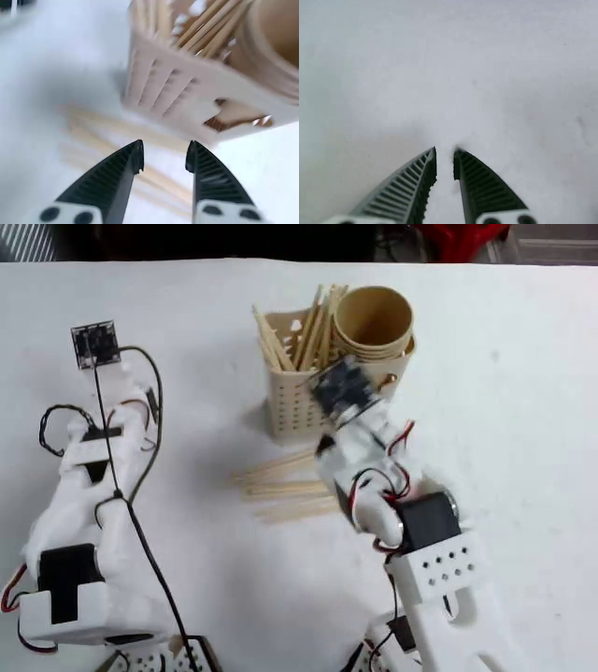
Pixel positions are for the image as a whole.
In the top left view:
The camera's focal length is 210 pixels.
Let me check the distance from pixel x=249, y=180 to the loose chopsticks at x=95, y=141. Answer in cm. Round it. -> Best guess: 22 cm.
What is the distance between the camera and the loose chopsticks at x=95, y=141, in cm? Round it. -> 28 cm from the camera.
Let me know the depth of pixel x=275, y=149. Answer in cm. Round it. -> About 31 cm from the camera.
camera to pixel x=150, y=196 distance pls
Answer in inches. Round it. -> Looks like 11 in.
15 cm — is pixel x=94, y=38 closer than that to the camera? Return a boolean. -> false
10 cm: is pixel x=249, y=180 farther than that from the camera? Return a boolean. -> true
